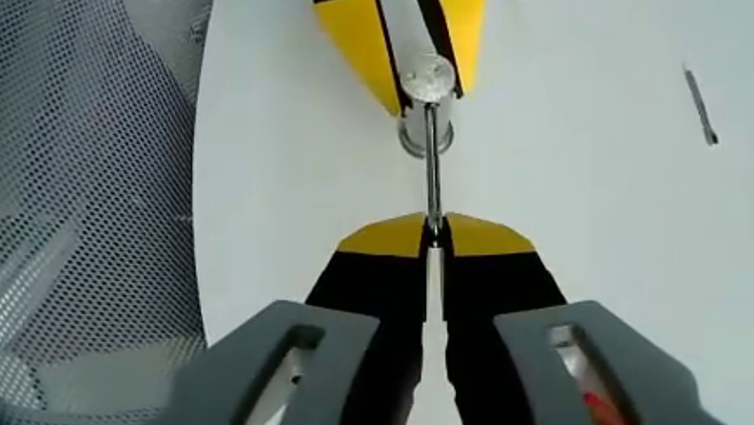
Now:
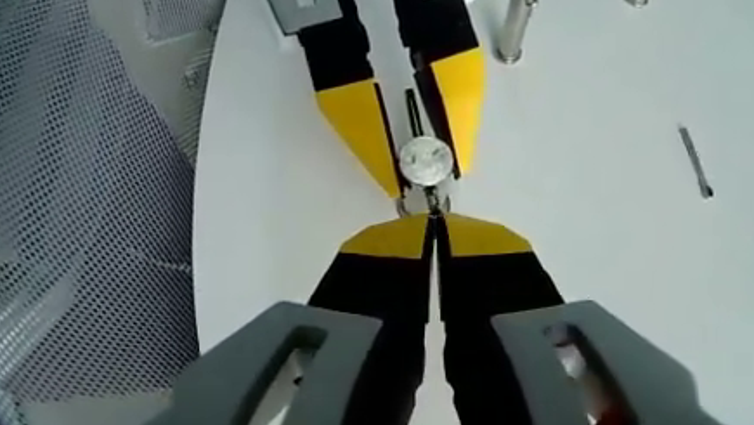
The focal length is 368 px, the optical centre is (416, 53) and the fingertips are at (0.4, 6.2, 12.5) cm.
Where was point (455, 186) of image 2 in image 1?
[457, 108]
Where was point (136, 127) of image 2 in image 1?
[138, 69]
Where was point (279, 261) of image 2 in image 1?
[283, 201]
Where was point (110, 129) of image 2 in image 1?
[112, 72]
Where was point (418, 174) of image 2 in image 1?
[419, 90]
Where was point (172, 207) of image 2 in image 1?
[174, 149]
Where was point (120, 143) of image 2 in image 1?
[122, 85]
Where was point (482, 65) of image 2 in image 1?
out of view
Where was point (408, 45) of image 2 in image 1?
out of view
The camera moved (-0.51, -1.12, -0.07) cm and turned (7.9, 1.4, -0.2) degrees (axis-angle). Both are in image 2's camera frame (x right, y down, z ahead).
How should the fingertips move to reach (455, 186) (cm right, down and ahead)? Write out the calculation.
In image 1: (457, 108)
Lens distortion: too large to triangulate
Depth by eye ~ 18.2 cm
Right of the camera ~ 2.0 cm
Down from the camera ~ 6.9 cm
From the fingertips = (right, down, depth) - fingertips = (2.0, 6.9, 18.2) - (0.4, 6.2, 12.5) = (1.6, 0.7, 5.7) cm
Between the fingers? no
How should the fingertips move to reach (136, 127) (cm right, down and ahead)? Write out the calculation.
In image 1: (138, 69)
Lens distortion: too large to triangulate
Depth by eye ~ 18.7 cm
Right of the camera ~ -18.5 cm
Down from the camera ~ 4.9 cm
From the fingertips = (right, down, depth) - fingertips = (-18.5, 4.9, 18.7) - (0.4, 6.2, 12.5) = (-18.9, -1.3, 6.2) cm
Between the fingers? no
